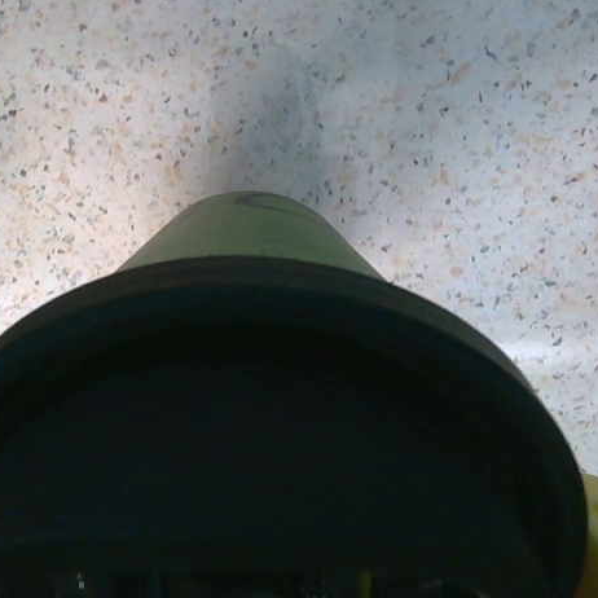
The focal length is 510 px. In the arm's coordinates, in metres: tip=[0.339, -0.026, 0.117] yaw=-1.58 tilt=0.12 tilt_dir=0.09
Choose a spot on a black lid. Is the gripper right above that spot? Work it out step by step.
Black lid: pixel (196, 416)
Going straight down, the gripper lands at: (242, 289)
Error right in the image ≈ -0.003 m
Error up in the image ≈ 0.034 m, after correcting for the viewing angle (in raw pixels, the point is below the landing spot)
Image right, in the arm's axes = (cos(yaw), sin(yaw)) = (cos(-1.58), sin(-1.58)) = (-0.009, -1.000)
Image up, in the arm's axes = (-sin(yaw), cos(yaw)) = (1.000, -0.009)
Move = error right · image right + error up · image up = -0.003 · (-0.009, -1.000) + 0.034 · (1.000, -0.009) = (0.034, 0.003) m
Goal = tip + move = (0.339, -0.026) + (0.034, 0.003) = (0.373, -0.023) m
Length of the move = √(0.034² + 0.003²) = 0.034 m
Lined up (within 0.02 m)? 0.034 ≥ 0.02, so no
